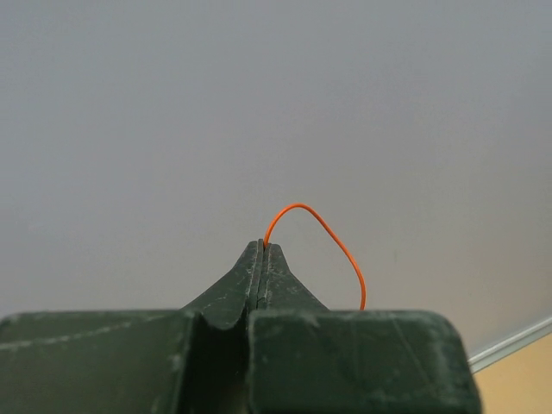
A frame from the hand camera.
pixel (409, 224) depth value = 0.547 metres.
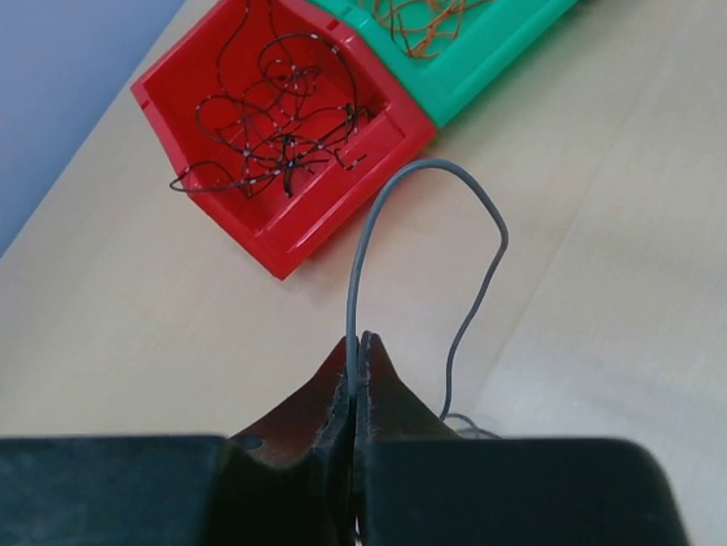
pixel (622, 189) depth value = 0.238 metres.
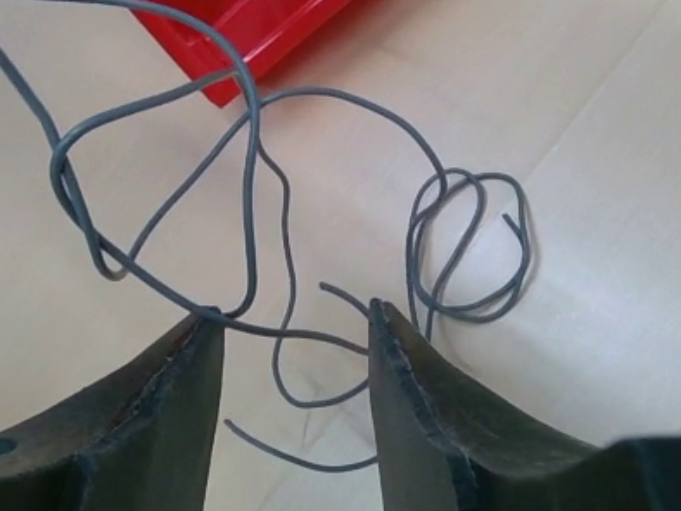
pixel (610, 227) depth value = 0.215 metres.
